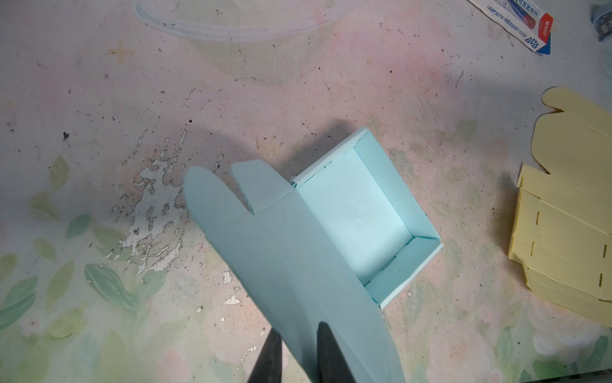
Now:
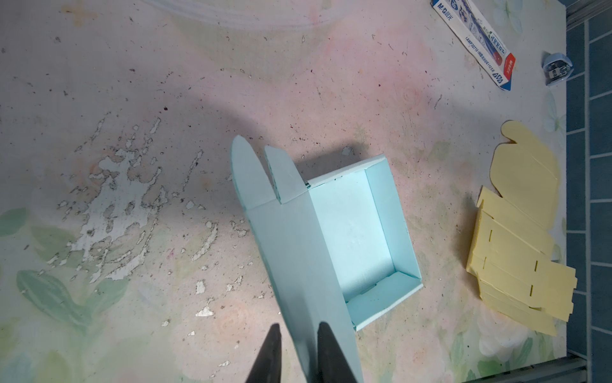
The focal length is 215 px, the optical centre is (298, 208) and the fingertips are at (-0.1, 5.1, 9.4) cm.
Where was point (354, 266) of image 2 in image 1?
[366, 246]
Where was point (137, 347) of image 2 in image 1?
[177, 330]
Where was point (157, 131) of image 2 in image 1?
[184, 141]
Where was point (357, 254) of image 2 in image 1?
[367, 232]
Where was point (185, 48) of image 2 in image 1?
[203, 67]
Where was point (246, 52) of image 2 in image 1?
[257, 61]
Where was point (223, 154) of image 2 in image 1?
[241, 156]
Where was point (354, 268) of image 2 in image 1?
[367, 247]
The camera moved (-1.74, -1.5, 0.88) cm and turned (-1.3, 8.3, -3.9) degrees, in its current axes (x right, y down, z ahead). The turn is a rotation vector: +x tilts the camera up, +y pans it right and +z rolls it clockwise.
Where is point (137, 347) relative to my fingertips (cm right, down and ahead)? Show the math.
Match in image 1: (177, 330)
Lens distortion: small
Without the rotation = (177, 330) rotated by (1.3, -8.3, 3.9) degrees = (125, 325)
Shift in y = 325 − 347 = -22 px
Pixels from centre = 325 − 208 = 117 px
Depth = (focal length × move down − pixels from centre × move ahead) ÷ shift = (215 × (-1.5) − 117 × 0.88) ÷ (-22) = (-322.5 − 102.96) ÷ (-22) = -425.46 ÷ (-22) = 19.3 cm
Right of the camera ≈ -14.4 cm
Down from the camera ≈ 11.6 cm
Offset = (right, down, depth) − fingertips = (-14.4, 11.6, 19.3) − (-0.1, 5.1, 9.4) = (-14.3, 6.5, 9.9) cm
If I closed now, would that point be between the fingertips? no
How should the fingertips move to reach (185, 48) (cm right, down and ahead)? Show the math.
Match in image 1: (203, 67)
Lens distortion: small, but non-square pixels can throw off triangulation
Estimated depth ≈ 22.0 cm
Right of the camera ≈ -11.6 cm
Down from the camera ≈ -15.3 cm
Offset = (right, down, depth) − fingertips = (-11.6, -15.3, 22.0) − (-0.1, 5.1, 9.4) = (-11.5, -20.4, 12.6) cm
If I closed now, would that point be between the fingertips? no
